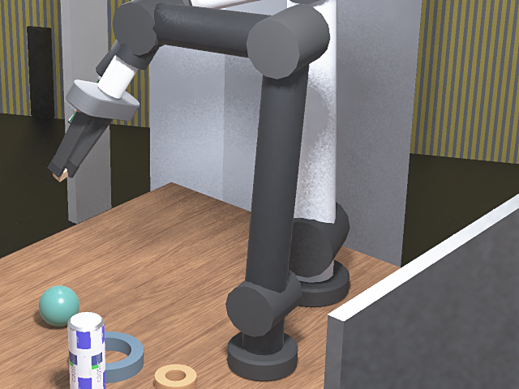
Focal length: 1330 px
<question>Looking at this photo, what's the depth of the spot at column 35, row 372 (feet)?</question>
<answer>6.7 ft</answer>
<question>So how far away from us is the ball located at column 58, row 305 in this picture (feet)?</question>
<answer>7.0 ft</answer>
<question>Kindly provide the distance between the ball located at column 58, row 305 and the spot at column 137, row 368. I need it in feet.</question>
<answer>0.6 ft</answer>
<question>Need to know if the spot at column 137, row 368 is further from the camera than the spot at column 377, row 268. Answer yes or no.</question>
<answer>no</answer>
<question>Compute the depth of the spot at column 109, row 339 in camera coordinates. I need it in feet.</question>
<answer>6.9 ft</answer>
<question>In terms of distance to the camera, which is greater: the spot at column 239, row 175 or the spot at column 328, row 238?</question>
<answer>the spot at column 239, row 175</answer>
